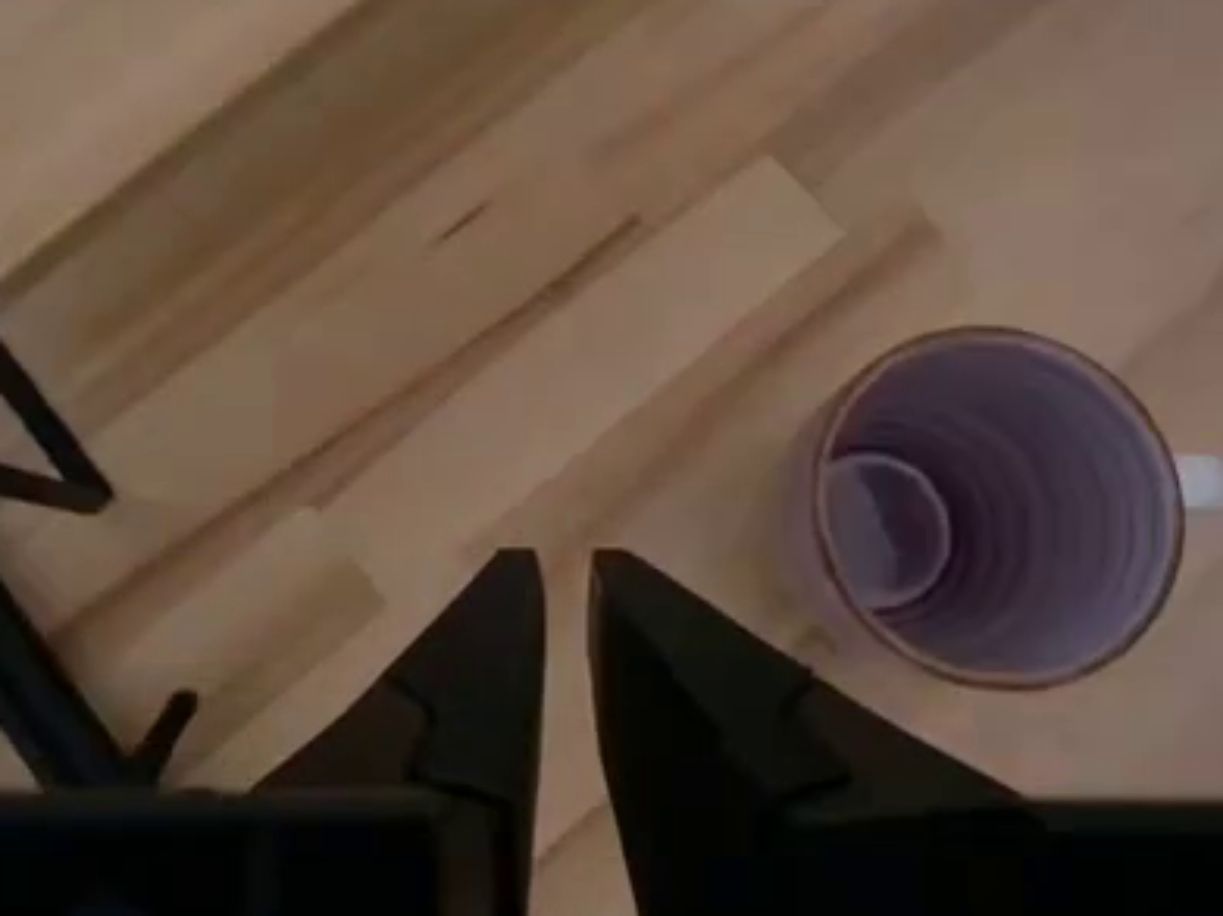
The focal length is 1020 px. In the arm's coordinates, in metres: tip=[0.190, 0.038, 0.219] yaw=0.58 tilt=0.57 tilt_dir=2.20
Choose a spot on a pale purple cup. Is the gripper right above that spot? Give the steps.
Pale purple cup: at (983, 508)
Where the gripper would land: (537, 639)
Gap right in the picture ≈ 0.134 m
Gap up in the picture ≈ 0.037 m
Picture right, in the arm's axes = (cos(yaw), sin(yaw)) = (cos(0.58), sin(0.58)) = (0.836, 0.548)
Picture up, in the arm's axes = (-sin(yaw), cos(yaw)) = (-0.548, 0.836)
Move = gap right × picture right + gap up × picture up = 0.134 × (0.836, 0.548) + 0.037 × (-0.548, 0.836) = (0.092, 0.104) m
Target = tip + move = (0.190, 0.038) + (0.092, 0.104) = (0.282, 0.142) m
Distance to move = √(0.092² + 0.104²) = 0.139 m
Lined up (within 0.02 m)? 0.139 ≥ 0.02, so no
